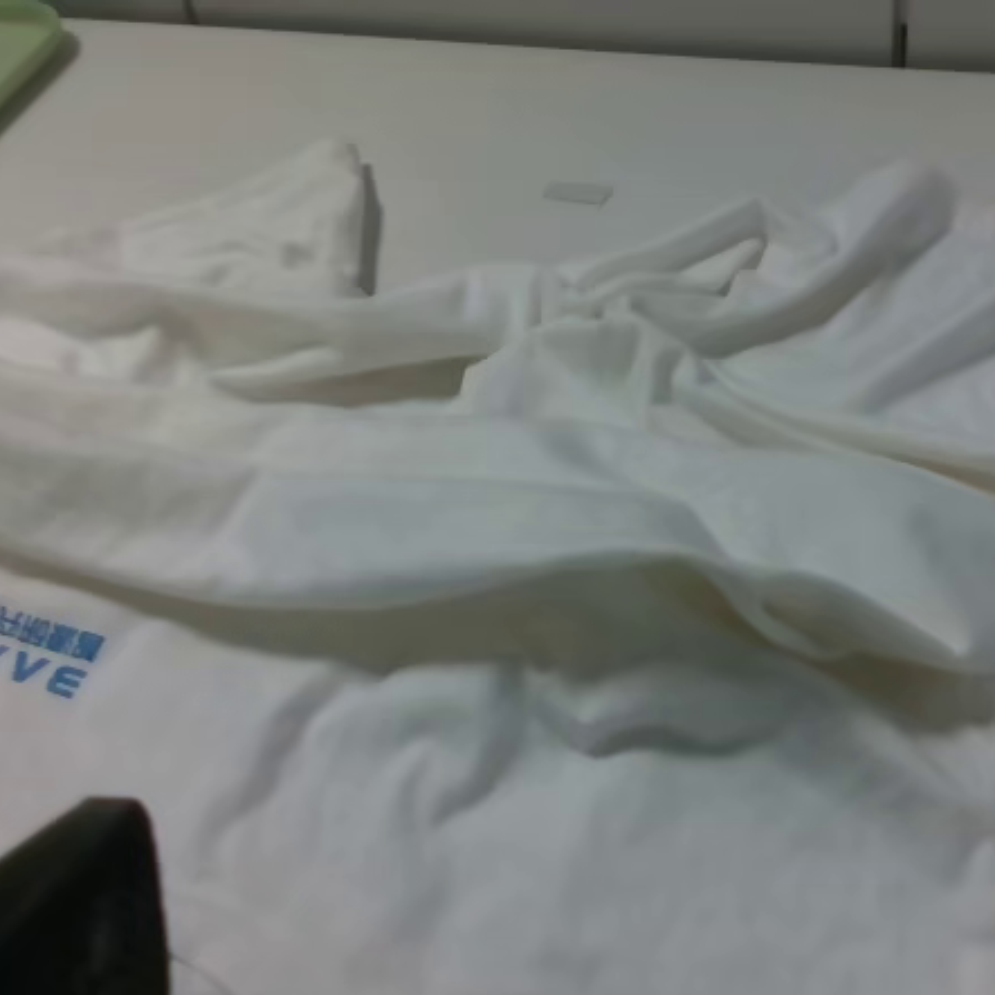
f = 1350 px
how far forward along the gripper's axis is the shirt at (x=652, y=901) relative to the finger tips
About 219 millimetres
